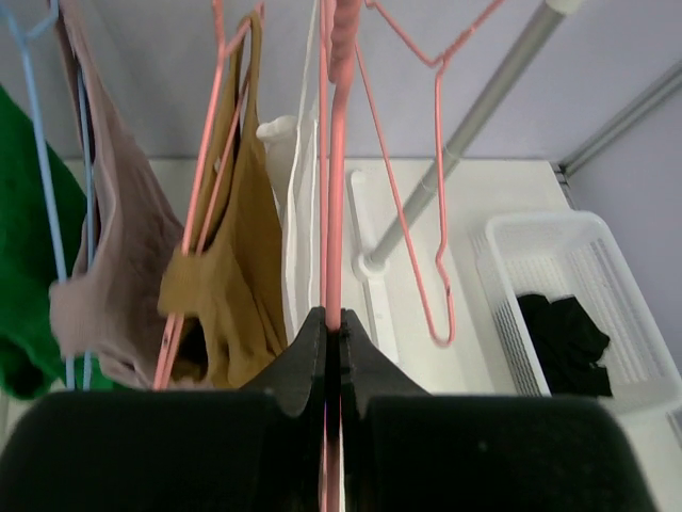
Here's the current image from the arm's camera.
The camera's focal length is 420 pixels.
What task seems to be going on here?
Handling clothes hangers on a rack

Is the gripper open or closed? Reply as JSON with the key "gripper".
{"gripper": "closed"}

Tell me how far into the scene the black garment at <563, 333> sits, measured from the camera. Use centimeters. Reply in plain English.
The picture puts the black garment at <563, 333> at a depth of 65.1 centimeters.

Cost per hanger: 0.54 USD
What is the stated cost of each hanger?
Each hanger costs 0.54 USD.

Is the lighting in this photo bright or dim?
Fairly bright, even lighting

